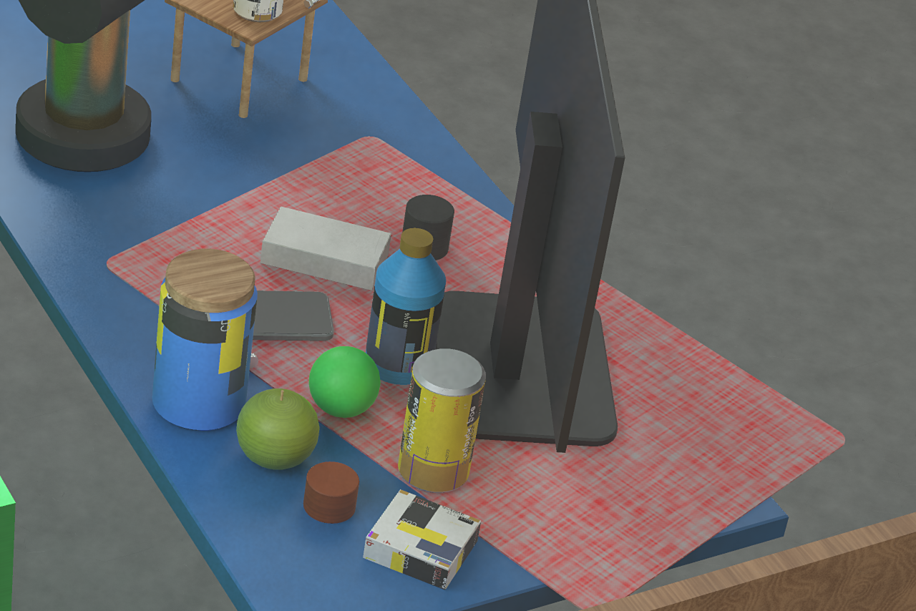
The camera sees the ball at (x=344, y=381) at a depth of 2.46 m.
Looking through the camera, the can at (x=441, y=420) is about 2.37 m away.
Comparing how far the surface at (x=658, y=126) and the cylinder at (x=431, y=220) are from the camera, the nearer is the cylinder at (x=431, y=220).
Between the surface at (x=824, y=512) and the box at (x=325, y=247), the one that comes first in depth is the box at (x=325, y=247).
In camera coordinates, the surface at (x=476, y=78) has a depth of 4.44 m.
The straight-line distance between the box at (x=325, y=247) and the cylinder at (x=431, y=220) is 0.11 m.
Looking through the camera, the surface at (x=464, y=227) is about 2.77 m away.
Along the camera's viewing axis, the surface at (x=345, y=396) is 2.46 m out.
